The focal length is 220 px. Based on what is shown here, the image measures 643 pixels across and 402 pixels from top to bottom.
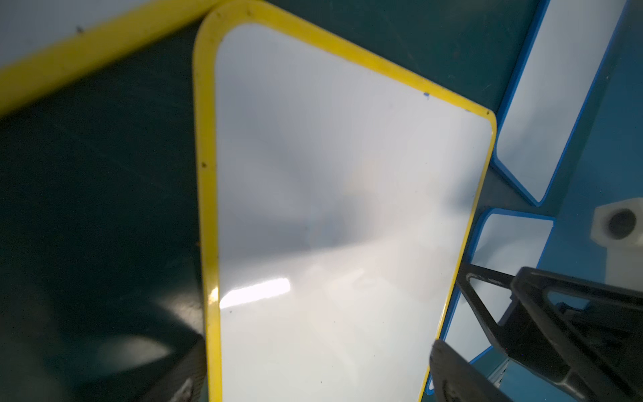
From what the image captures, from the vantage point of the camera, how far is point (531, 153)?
0.23 meters

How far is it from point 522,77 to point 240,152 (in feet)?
0.72

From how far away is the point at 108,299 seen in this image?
0.07 metres

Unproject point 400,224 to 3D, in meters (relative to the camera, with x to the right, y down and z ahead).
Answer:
(0.052, 0.007, 0.143)

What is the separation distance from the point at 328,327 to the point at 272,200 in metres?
0.08

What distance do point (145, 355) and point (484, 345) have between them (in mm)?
429

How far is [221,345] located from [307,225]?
61 mm

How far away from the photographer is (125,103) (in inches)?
2.41

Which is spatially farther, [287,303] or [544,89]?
[544,89]

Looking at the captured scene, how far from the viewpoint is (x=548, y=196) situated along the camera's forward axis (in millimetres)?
316

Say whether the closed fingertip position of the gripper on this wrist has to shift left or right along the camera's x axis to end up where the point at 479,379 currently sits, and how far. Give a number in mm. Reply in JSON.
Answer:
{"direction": "right", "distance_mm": 50}

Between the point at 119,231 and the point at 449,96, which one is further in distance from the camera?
the point at 449,96

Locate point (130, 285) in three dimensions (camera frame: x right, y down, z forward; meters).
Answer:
(-0.062, 0.022, 0.074)

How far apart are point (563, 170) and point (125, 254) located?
0.49 metres

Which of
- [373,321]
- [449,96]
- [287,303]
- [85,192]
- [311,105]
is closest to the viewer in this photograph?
[85,192]

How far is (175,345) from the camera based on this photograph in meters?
0.09

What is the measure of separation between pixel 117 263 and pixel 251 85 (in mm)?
68

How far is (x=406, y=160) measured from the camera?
129 mm

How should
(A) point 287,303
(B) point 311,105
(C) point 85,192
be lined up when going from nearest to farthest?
(C) point 85,192 < (B) point 311,105 < (A) point 287,303

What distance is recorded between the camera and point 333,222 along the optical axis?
11.3 cm

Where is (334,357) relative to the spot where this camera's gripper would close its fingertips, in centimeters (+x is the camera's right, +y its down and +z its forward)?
(1.1, 3.7, 4.9)

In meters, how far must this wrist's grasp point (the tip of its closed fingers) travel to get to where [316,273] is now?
0.03

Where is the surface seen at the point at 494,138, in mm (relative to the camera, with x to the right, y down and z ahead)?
(141, -55, 178)

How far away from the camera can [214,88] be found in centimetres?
7.1

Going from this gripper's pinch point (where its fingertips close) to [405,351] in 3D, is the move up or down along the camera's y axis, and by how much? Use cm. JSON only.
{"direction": "down", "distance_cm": 6.4}

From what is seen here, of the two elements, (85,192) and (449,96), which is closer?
(85,192)

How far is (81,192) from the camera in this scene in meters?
0.06
